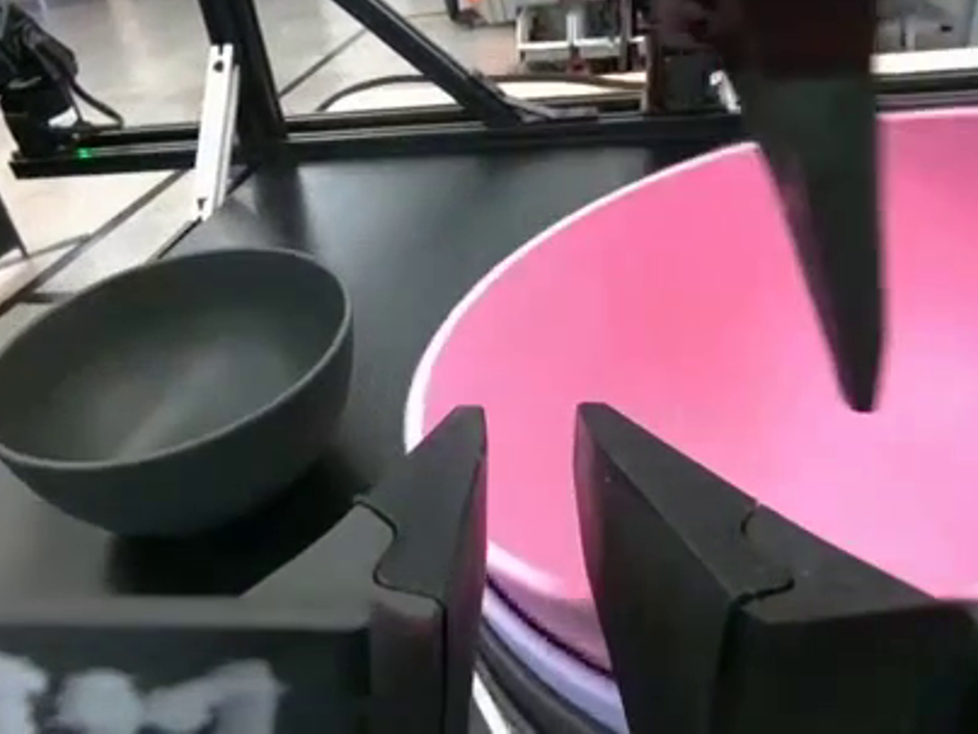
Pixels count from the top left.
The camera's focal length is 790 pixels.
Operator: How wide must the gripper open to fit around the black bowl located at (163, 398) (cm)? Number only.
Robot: 13.6
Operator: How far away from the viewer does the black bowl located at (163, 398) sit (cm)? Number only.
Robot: 36.5
